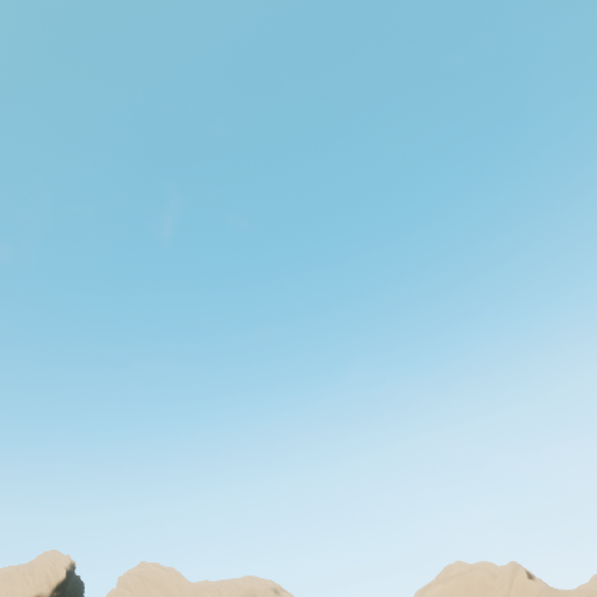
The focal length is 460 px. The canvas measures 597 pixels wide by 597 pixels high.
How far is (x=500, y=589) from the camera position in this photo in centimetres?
2102

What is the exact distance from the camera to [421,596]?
24.1 meters

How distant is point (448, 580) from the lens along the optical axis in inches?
923

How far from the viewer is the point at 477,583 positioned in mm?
22319

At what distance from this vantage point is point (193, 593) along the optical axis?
79.1 m

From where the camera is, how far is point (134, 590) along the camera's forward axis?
80.7m

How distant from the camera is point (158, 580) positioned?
8118 centimetres

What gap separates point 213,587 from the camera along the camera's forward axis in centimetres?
7862
